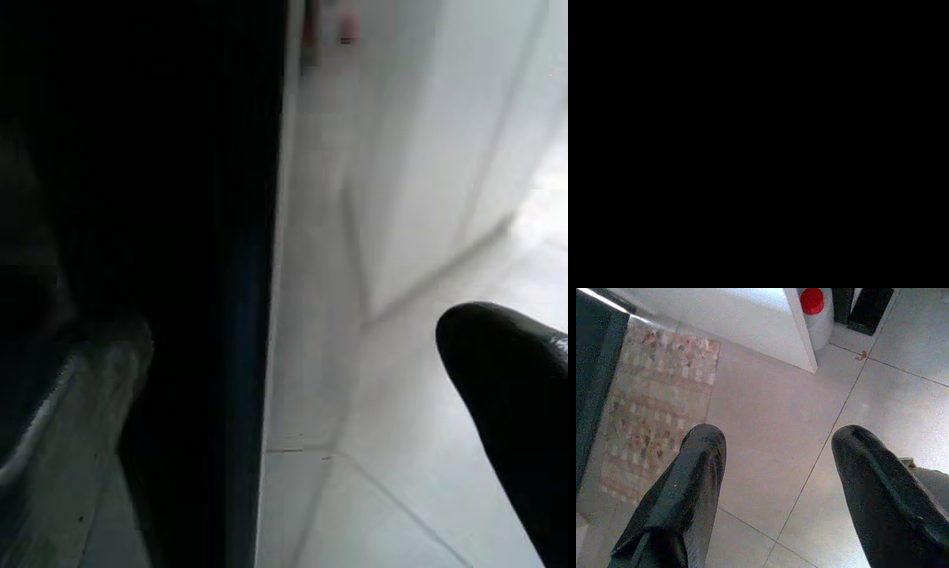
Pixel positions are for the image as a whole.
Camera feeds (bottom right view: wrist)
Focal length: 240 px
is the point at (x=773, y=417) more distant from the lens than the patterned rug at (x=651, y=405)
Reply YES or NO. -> NO.
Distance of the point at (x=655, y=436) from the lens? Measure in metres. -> 0.803m.
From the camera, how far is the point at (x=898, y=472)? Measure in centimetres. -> 6.6cm.
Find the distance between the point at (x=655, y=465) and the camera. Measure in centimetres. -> 80.6cm.
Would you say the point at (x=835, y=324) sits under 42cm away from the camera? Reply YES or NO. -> NO.
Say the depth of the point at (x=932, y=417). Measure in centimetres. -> 55.0cm.
